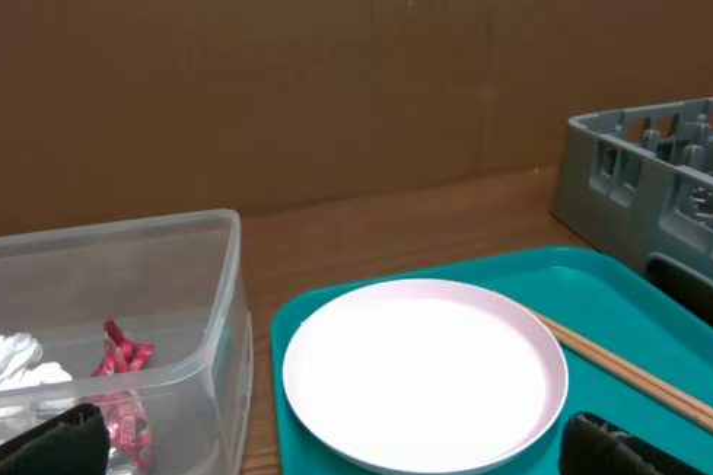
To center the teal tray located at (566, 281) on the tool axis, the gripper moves 20.2 cm right and 12.6 cm down.
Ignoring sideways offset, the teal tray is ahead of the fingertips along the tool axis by 29.6 cm.
